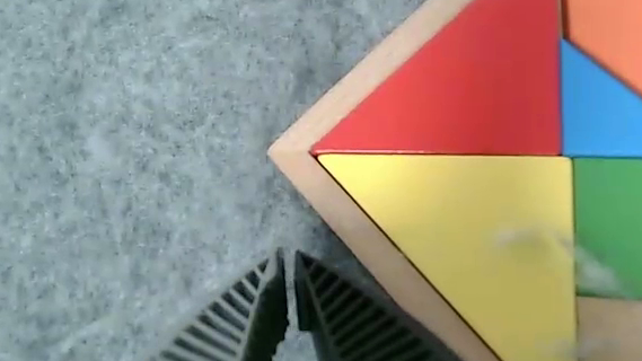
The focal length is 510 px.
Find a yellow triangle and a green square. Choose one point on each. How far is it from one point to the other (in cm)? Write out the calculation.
Yellow triangle: at (474, 243), depth ≈ 13.2 cm
Green square: at (636, 220), depth ≈ 12.4 cm
Offset across the image ≈ 3.8 cm
Depth offset = 13.2 − 12.4 = 0.8 cm
Distance = √(offset across the image² + depth offset²) = √(3.8² + 0.8²) = 3.9 cm
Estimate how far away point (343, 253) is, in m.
0.14
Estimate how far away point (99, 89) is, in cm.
16.7
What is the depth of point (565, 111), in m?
0.13
